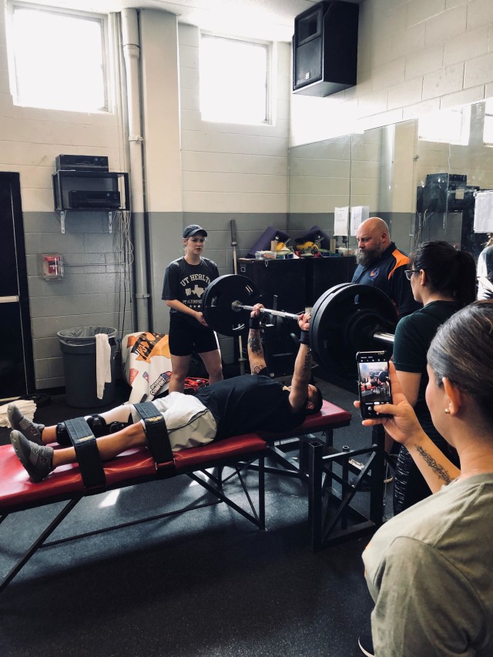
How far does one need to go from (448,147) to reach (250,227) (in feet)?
7.30

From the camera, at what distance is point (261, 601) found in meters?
1.98

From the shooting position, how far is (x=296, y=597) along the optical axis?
200 centimetres

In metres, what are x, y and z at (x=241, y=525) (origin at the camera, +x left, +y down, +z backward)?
(0.02, 0.98, -2.51)

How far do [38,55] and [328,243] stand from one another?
297 cm

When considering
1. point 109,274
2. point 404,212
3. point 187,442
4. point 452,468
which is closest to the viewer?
point 452,468

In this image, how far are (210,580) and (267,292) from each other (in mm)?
3006

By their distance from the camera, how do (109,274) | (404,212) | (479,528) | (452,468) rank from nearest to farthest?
(479,528) < (452,468) < (404,212) < (109,274)

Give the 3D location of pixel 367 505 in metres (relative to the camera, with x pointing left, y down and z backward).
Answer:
(-0.64, 0.94, -2.67)

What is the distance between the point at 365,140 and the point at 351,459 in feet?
8.45

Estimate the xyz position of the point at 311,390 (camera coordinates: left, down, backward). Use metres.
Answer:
(-0.34, 0.32, -2.61)

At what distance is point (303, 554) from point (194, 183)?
354cm

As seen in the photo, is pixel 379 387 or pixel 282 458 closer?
pixel 379 387

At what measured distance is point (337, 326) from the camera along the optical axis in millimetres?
1862

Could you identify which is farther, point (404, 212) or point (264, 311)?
point (404, 212)

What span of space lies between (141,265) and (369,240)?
91.6 inches

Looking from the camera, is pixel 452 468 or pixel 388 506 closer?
pixel 452 468

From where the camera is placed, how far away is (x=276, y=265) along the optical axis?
15.6ft

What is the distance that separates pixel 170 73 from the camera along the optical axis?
4.40 m

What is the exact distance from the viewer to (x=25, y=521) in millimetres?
2572

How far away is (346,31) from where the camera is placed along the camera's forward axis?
13.1 ft

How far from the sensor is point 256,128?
16.3 ft

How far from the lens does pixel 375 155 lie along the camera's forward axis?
4043 millimetres
